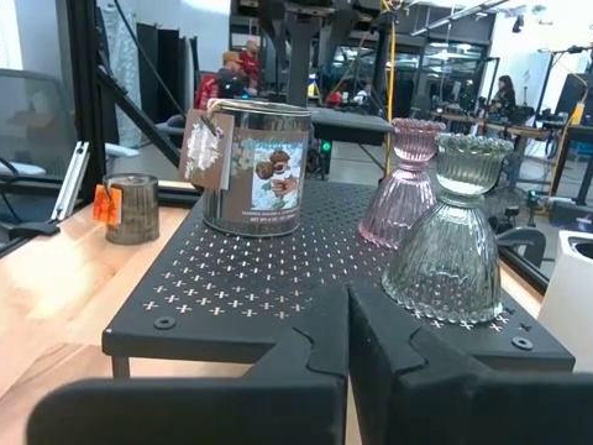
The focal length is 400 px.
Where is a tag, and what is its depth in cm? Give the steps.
Position in the image: (106, 210)
Edge pixels: (106, 224), (108, 189)
Size in the image = √((108 - 106)² + (224 - 189)²) = 35 px
True size ≈ 5.0 cm
Distance = focal length × true size / size in the image = 400 × 5.0 / 35 = 57.1 cm
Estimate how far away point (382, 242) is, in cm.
30.3
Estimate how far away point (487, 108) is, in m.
4.392
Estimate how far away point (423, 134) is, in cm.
28.7
